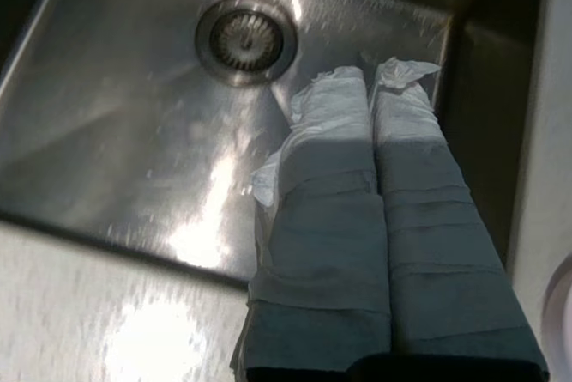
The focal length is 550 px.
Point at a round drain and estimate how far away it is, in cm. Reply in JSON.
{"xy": [246, 43], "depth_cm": 61.7}
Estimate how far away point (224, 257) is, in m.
0.537
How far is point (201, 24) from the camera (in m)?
0.617
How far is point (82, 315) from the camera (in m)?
0.316
